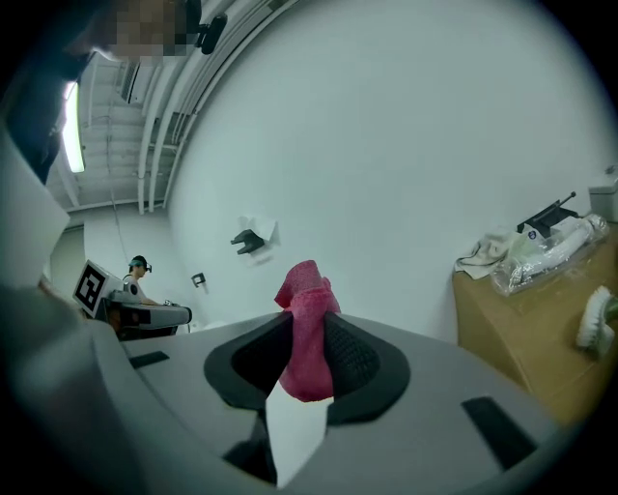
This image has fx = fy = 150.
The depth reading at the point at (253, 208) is 72.9 centimeters.
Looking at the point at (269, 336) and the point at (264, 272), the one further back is the point at (264, 272).
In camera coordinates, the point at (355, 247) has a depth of 51.4 centimeters.
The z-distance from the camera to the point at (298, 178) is 57.0 centimeters.
